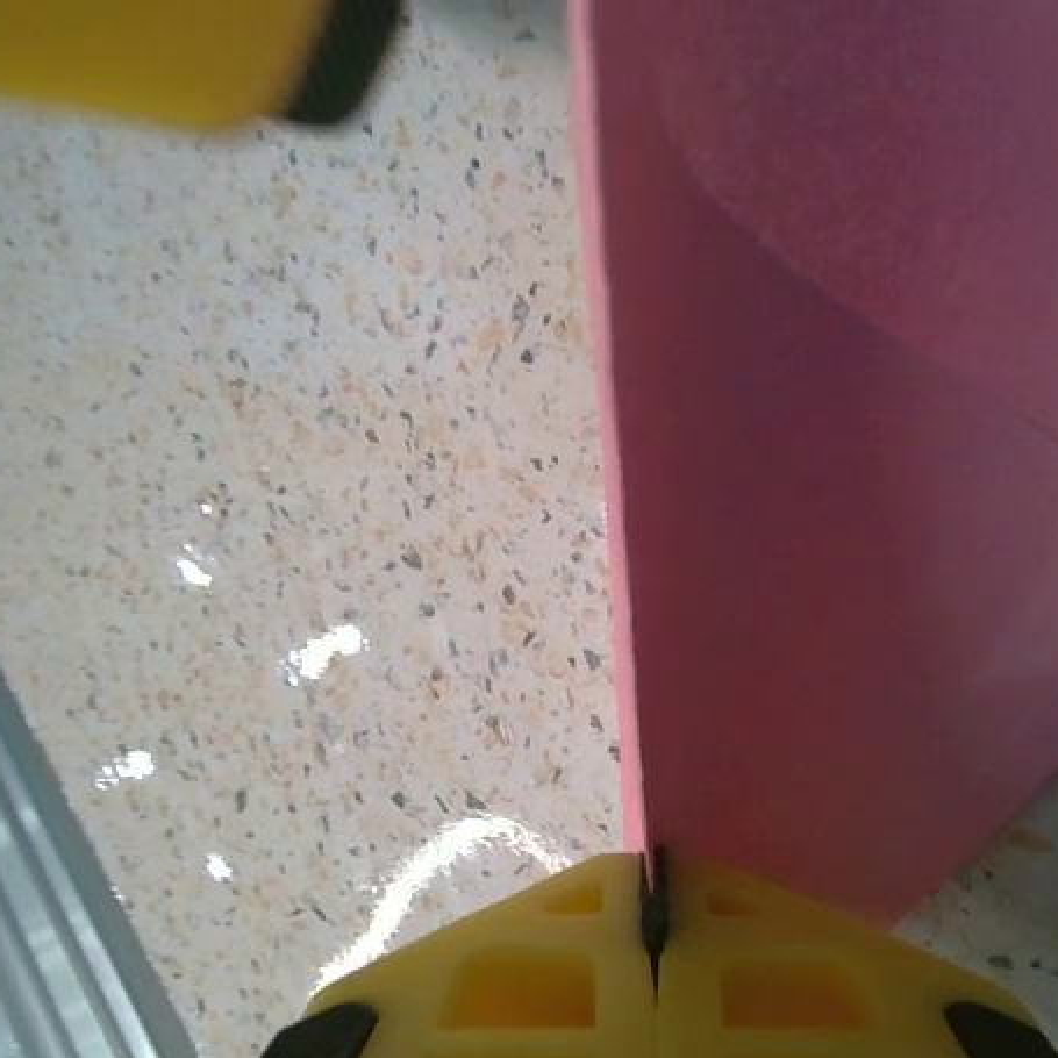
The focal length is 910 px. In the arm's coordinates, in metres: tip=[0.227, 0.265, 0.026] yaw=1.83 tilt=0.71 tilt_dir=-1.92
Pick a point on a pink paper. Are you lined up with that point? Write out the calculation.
Pink paper: at (991, 301)
Spot straight below the gripper: (723, 863)
Gap right in the picture ~ 0.027 m
Gap up in the picture ~ 0.059 m
Picture right, in the arm's axes = (cos(yaw), sin(yaw)) = (cos(1.83), sin(1.83)) = (-0.256, 0.967)
Picture up, in the arm's axes = (-sin(yaw), cos(yaw)) = (-0.967, -0.256)
Move = gap right * picture right + gap up * picture up = 0.027 * (-0.256, 0.967) + 0.059 * (-0.967, -0.256) = (-0.064, 0.011) m
New position = tip + move = (0.227, 0.265) + (-0.064, 0.011) = (0.163, 0.276) m
Distance to move = sqrt((-0.064)**2 + 0.011**2) = 0.065 m
Lined up (within 0.02 m)? 0.065 >= 0.02, so no
